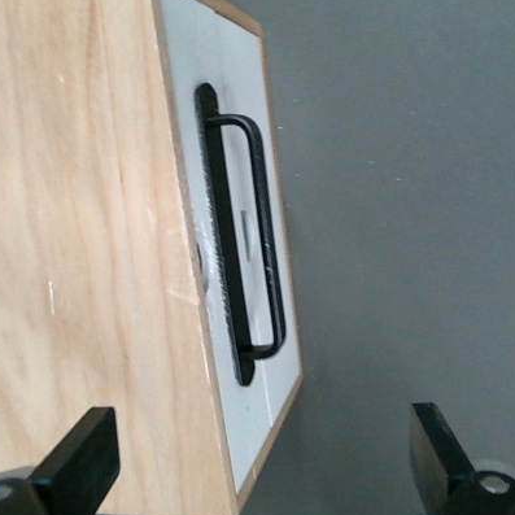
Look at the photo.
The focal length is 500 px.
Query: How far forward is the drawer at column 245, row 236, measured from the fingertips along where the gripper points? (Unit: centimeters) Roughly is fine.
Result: 19 cm
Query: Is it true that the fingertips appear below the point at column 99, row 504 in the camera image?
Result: no
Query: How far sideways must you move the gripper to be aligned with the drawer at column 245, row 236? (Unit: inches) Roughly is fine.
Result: left 1 in
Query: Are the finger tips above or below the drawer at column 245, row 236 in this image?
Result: below
